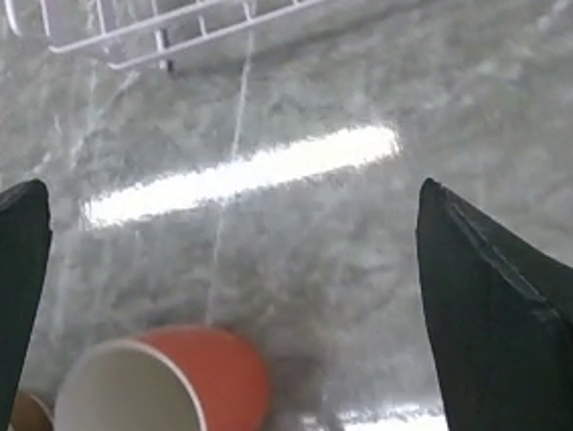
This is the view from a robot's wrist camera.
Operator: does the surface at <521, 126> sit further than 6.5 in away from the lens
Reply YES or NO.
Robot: YES
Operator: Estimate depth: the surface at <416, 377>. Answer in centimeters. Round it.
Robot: That's 43 cm.
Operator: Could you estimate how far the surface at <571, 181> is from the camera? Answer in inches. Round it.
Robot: I'd estimate 16 in.
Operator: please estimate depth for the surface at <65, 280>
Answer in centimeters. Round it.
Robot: Estimated at 51 cm.
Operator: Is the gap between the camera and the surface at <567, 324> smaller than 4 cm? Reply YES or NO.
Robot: NO
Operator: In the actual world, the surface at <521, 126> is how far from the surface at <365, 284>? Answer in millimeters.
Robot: My estimate is 117 mm.
